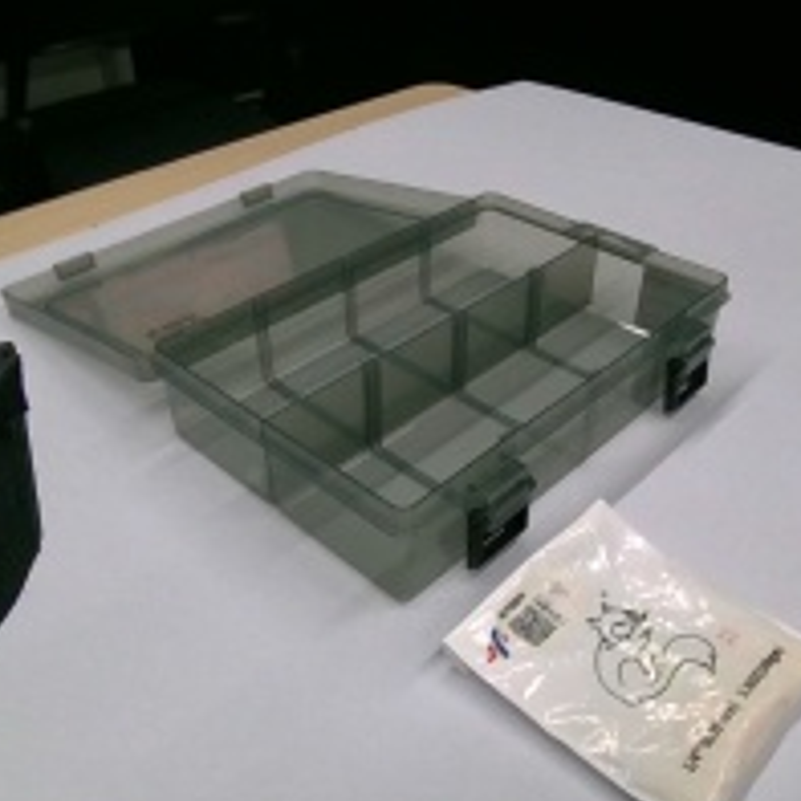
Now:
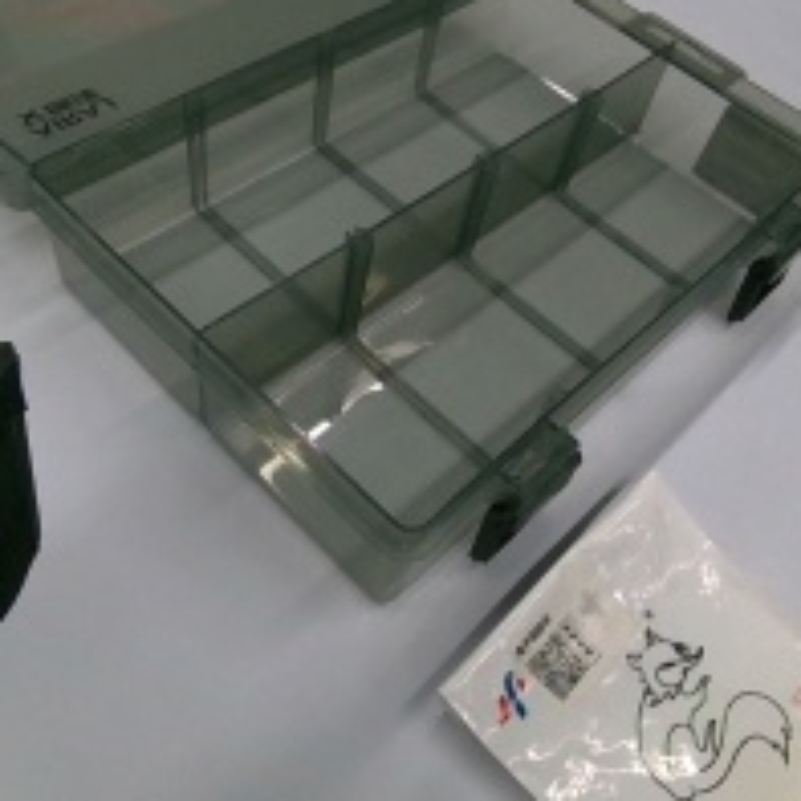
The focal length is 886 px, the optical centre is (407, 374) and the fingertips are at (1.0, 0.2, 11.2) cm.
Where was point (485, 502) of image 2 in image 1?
[464, 507]
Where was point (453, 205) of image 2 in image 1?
[441, 352]
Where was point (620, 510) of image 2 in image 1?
[576, 526]
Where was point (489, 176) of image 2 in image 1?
[463, 330]
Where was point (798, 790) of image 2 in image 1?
[723, 690]
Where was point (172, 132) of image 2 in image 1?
[246, 325]
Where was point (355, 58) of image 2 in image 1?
[372, 276]
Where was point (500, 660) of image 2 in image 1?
[487, 622]
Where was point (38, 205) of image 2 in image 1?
[160, 368]
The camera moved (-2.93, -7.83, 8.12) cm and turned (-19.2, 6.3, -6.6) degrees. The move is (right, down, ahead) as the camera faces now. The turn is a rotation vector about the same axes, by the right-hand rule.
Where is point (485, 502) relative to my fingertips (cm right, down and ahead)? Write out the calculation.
Match in image 1: (464, 507)
Lens distortion: small
With the camera's turn undone = (464, 507) rotated by (19.2, -6.3, 6.6) degrees = (367, 208)
Disparity in y = 208 - 502 = -294 px
Pixels from centre = 208 - 374 = -166 px
Depth = (focal length * move down - pixels from centre * move ahead) / disparity = (886 * (-7.83) - (-166) * 8.12) / (-294) = (-6937.38 - (-1347.92)) / (-294) = -5589.46 / (-294) = 19.0 cm
Right of the camera = (x - centre x) * depth / focal length = (485 - 407) * 19.0 / 886 = 1.7 cm
Down from the camera = (y - centre y) * depth / focal length = (502 - 374) * 19.0 / 886 = 2.7 cm
From the fingertips = (right, down, depth) - fingertips = (1.7, 2.7, 19.0) - (1.0, 0.2, 11.2) = (0.7, 2.5, 7.8) cm
Is that point where the fingertips would close? no
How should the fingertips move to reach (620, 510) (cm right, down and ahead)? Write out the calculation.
Match in image 1: (576, 526)
Lens distortion: small
With the camera's turn undone = (576, 526) rotated by (19.2, -6.3, 6.6) degrees = (475, 239)
Disparity in y = 239 - 510 = -271 px
Pixels from centre = 239 - 374 = -135 px
Depth = (focal length * move down - pixels from centre * move ahead) / disparity = (886 * (-7.83) - (-135) * 8.12) / (-271) = (-6937.38 - (-1096.2)) / (-271) = -5841.18 / (-271) = 21.6 cm
Right of the camera = (x - centre x) * depth / focal length = (620 - 407) * 21.6 / 886 = 5.2 cm
Down from the camera = (y - centre y) * depth / focal length = (510 - 374) * 21.6 / 886 = 3.3 cm
From the fingertips = (right, down, depth) - fingertips = (5.2, 3.3, 21.6) - (1.0, 0.2, 11.2) = (4.2, 3.1, 10.4) cm
Is that point where the fingertips would close? no
